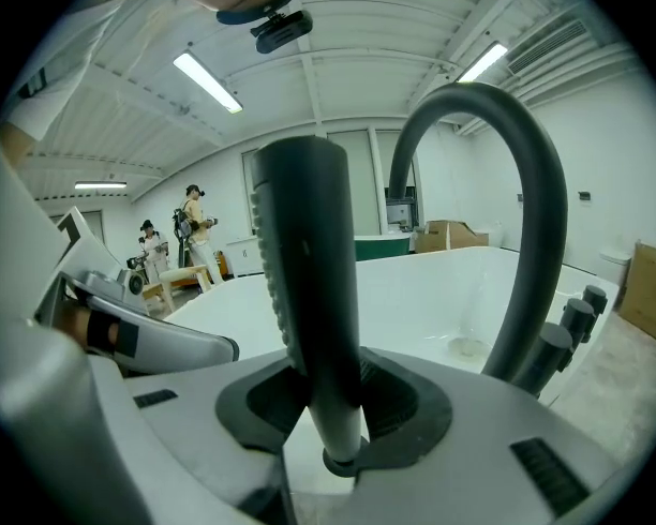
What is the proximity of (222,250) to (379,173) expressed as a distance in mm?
3598

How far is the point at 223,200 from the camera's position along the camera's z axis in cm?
297.7

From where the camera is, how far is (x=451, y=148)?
2410mm

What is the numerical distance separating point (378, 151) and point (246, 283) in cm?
317.7

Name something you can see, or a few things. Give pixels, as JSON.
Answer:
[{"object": "holder", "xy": [338, 462]}]

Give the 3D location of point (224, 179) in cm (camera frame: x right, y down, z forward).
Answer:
(-218.4, -174.4, 287.1)

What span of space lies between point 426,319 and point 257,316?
0.864 meters

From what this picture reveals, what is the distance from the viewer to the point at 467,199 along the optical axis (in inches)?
102.39

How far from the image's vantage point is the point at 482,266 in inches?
26.41

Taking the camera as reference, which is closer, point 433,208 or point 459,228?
point 459,228

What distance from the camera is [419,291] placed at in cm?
73.1

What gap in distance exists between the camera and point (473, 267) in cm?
68.9

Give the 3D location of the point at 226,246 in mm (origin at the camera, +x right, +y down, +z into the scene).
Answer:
(-1834, -283, 2662)

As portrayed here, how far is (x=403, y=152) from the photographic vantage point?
0.519ft

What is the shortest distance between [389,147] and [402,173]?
11.559 feet

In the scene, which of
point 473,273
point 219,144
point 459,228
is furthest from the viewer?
point 219,144

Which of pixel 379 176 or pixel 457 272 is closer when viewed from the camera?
pixel 457 272

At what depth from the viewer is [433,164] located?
2547 millimetres
